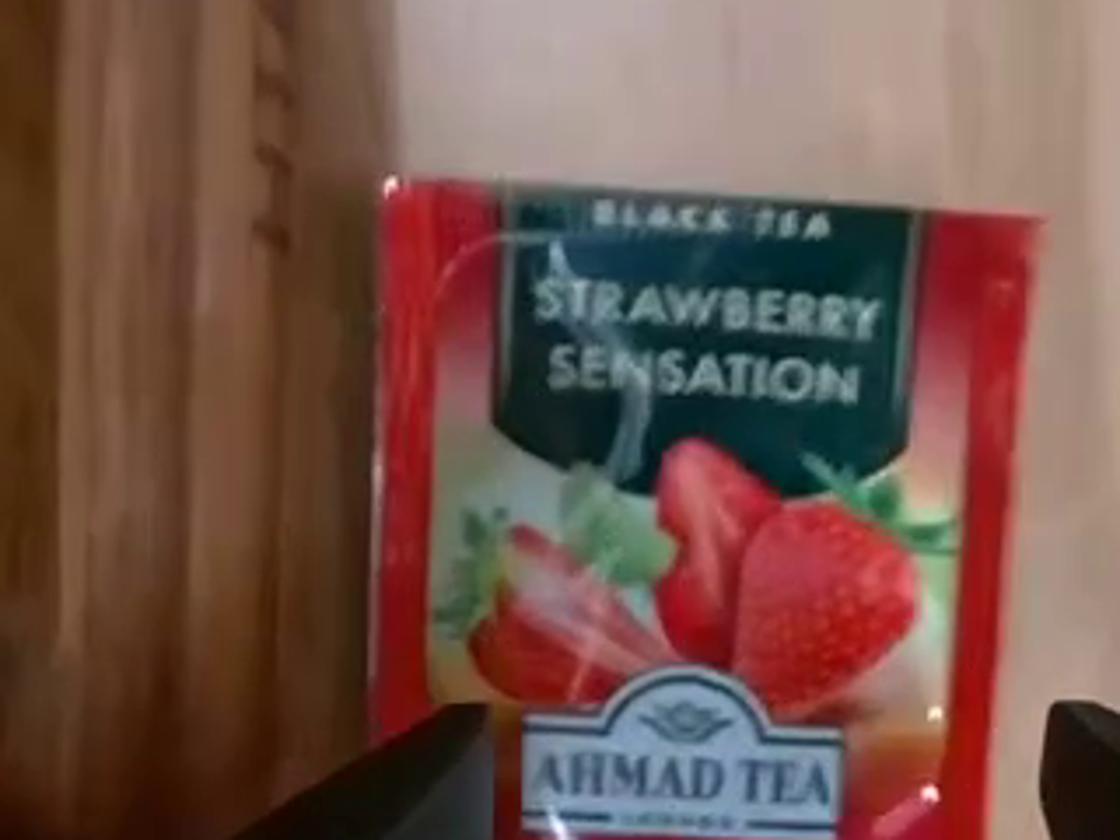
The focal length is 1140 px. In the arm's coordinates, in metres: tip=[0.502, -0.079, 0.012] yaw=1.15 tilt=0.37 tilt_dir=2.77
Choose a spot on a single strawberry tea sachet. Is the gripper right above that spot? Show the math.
Single strawberry tea sachet: pixel (698, 558)
Spot straight below the gripper: (794, 743)
Gap right in the picture ≈ -0.009 m
Gap up in the picture ≈ 0.018 m
Picture right, in the arm's axes = (cos(yaw), sin(yaw)) = (cos(1.15), sin(1.15)) = (0.408, 0.913)
Picture up, in the arm's axes = (-sin(yaw), cos(yaw)) = (-0.913, 0.408)
Move = gap right · picture right + gap up · picture up = -0.009 · (0.408, 0.913) + 0.018 · (-0.913, 0.408) = (-0.020, -0.001) m
Goal = tip + move = (0.502, -0.079) + (-0.020, -0.001) = (0.482, -0.080) m
Length of the move = √((-0.020)² + (-0.001)²) = 0.02002 m
Lined up (within 0.02 m)? 0.02002 ≥ 0.02, so no
